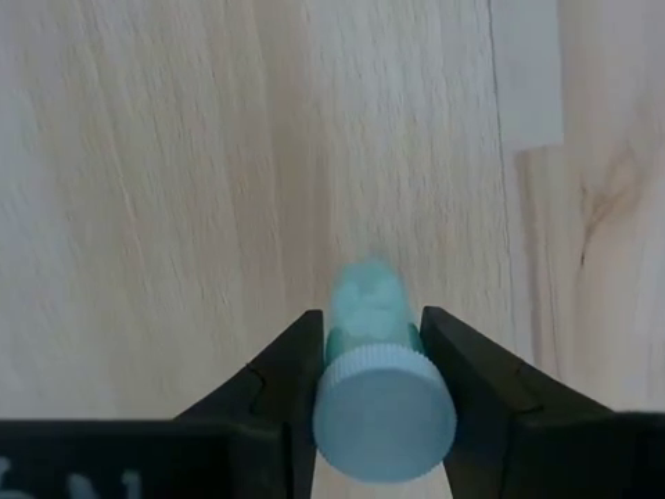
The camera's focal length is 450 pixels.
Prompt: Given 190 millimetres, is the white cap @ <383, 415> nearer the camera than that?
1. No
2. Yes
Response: 2. Yes

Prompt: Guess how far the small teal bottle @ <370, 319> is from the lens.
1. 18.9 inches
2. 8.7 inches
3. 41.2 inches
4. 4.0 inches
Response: 4. 4.0 inches

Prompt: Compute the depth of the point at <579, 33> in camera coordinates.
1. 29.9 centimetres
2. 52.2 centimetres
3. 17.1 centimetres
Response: 3. 17.1 centimetres

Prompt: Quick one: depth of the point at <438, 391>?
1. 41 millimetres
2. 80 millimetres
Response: 2. 80 millimetres

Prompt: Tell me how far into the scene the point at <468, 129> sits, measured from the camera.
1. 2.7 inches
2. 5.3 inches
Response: 2. 5.3 inches

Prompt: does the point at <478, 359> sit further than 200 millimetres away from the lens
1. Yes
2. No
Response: 2. No

